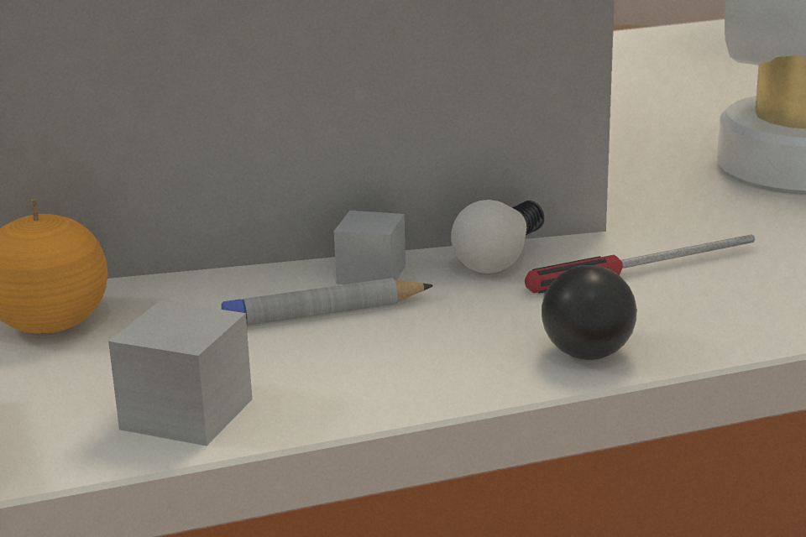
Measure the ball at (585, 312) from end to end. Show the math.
True size ≈ 4.2 cm
Edges: (541, 312), (636, 312)
Apparent size = 636 - 541 = 95 px
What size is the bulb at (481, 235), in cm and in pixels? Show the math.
True size ≈ 3.8 cm
Edges: (451, 235), (525, 237)
Apparent size = sqrt((525 - 451)^2 + (237 - 235)^2) = 74 px
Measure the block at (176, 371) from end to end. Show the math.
True size ≈ 6.2 cm
Edges: (111, 362), (251, 383)
Apparent size = sqrt((251 - 111)^2 + (383 - 362)^2) = 142 px
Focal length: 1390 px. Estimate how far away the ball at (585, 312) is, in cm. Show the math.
Distance from the camera = focal length * true size / apparent size = 1390 * 4.2 / 95 = 61.5 cm
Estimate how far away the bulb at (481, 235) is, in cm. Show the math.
Distance from the camera = focal length * true size / apparent size = 1390 * 3.8 / 74 = 71.4 cm
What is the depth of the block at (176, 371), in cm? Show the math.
Distance from the camera = focal length * true size / apparent size = 1390 * 6.2 / 142 = 60.7 cm
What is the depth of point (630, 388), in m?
0.608
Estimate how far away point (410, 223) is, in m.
0.750
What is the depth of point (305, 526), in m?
2.012
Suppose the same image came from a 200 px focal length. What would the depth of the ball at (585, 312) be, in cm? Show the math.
Distance from the camera = focal length * true size / apparent size = 200 * 4.2 / 95 = 8.8 cm
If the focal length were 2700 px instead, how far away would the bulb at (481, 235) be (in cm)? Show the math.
Distance from the camera = focal length * true size / apparent size = 2700 * 3.8 / 74 = 138.6 cm
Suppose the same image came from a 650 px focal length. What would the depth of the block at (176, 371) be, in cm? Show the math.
Distance from the camera = focal length * true size / apparent size = 650 * 6.2 / 142 = 28.4 cm
